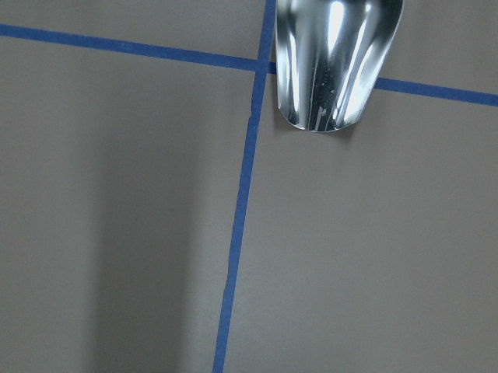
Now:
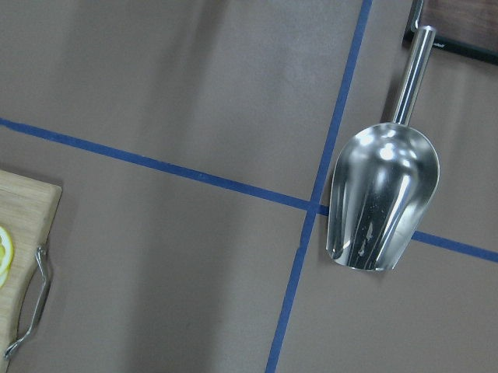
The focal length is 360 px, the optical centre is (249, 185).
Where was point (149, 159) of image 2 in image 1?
[58, 33]
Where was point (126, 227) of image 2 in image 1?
[47, 118]
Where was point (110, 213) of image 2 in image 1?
[26, 104]
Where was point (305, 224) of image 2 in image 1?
[255, 88]
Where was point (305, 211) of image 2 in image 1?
[253, 72]
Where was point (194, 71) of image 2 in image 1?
out of view
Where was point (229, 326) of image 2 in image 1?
[183, 214]
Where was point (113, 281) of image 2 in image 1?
[45, 182]
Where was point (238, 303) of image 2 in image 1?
[189, 188]
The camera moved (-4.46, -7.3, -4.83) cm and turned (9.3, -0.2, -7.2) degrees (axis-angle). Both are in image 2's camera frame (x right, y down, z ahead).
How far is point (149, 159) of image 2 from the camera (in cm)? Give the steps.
In image 1: (58, 33)
Lens distortion: small
Without the rotation = (58, 33) rotated by (-9.3, 0.2, 7.2) degrees = (86, 77)
Disparity in y = 77 - 159 = -82 px
Pixels from centre = 77 - 185 = -108 px
Depth = (focal length * move down - pixels from centre * move ahead) / disparity = (360 * (-7.3) - (-108) * (-4.83)) / (-82) = (-2628 - 521.64) / (-82) = -3149.64 / (-82) = 38.4 cm
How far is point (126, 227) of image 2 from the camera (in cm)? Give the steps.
In image 1: (47, 118)
Lens distortion: small
Without the rotation = (47, 118) rotated by (-9.3, 0.2, 7.2) degrees = (59, 153)
Disparity in y = 153 - 227 = -74 px
Pixels from centre = 153 - 185 = -32 px
Depth = (focal length * move down - pixels from centre * move ahead) / disparity = (360 * (-7.3) - (-32) * (-4.83)) / (-74) = (-2628 - 154.56) / (-74) = -2782.56 / (-74) = 37.6 cm
